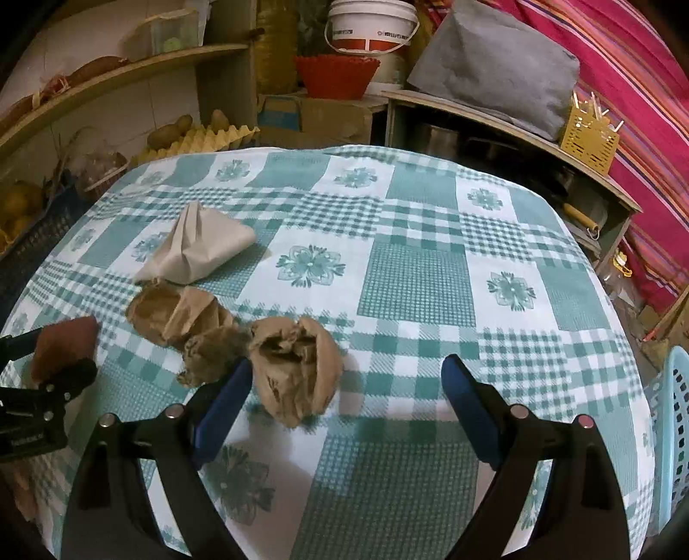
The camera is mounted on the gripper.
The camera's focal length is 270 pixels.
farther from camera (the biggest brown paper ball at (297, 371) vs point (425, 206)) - point (425, 206)
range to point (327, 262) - 193 mm
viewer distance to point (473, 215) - 257 mm
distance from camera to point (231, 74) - 522 mm
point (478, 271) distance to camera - 196 mm
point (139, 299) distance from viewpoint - 110 mm
